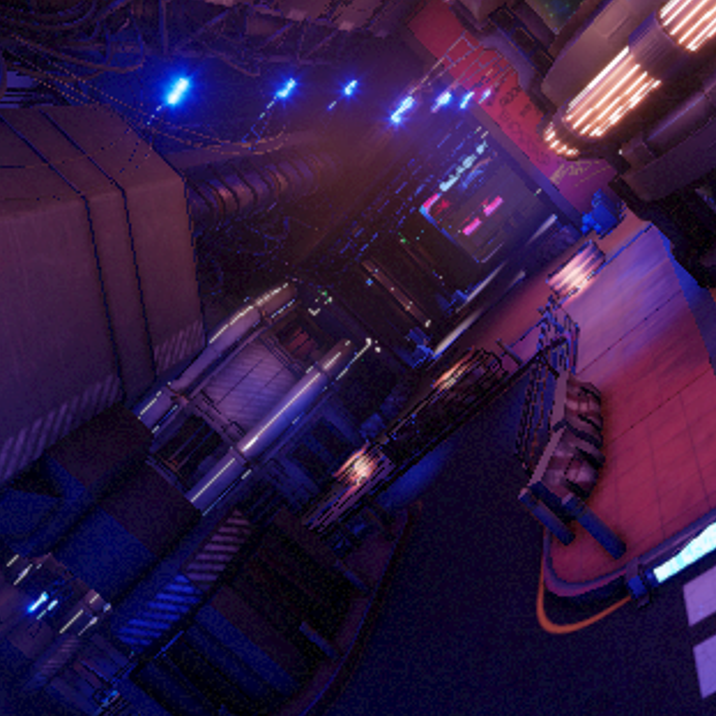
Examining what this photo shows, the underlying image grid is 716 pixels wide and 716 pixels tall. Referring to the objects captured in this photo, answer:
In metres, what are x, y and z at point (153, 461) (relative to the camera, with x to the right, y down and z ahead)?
(-10.19, 5.40, 38.91)

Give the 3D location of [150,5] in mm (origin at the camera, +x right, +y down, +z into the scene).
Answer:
(-5243, -9158, 20399)

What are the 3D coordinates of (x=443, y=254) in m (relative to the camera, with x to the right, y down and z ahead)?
(8.09, -9.23, 66.51)

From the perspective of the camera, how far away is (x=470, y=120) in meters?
36.4

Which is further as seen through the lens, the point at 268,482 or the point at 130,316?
the point at 268,482

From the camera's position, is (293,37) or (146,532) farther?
(293,37)

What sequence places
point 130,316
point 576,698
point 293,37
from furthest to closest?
point 293,37
point 130,316
point 576,698

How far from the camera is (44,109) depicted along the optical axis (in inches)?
742

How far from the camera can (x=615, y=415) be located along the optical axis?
13.4 meters

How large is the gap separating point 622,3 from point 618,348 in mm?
7877

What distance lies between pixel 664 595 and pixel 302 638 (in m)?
10.6

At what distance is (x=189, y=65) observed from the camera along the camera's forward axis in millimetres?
40471

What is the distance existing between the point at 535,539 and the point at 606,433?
7.84ft

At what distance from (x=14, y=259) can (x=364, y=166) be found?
2541 centimetres

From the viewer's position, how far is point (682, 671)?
7.12m

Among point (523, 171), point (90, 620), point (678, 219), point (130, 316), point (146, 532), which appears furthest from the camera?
point (90, 620)

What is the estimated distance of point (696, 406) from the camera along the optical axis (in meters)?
11.0

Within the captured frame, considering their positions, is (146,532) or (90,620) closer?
(146,532)

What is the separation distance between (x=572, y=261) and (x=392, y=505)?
10.7m

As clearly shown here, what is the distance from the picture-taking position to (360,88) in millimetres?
37526

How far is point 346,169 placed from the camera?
3894 cm

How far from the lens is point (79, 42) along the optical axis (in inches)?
662

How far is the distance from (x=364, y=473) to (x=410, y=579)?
1449cm
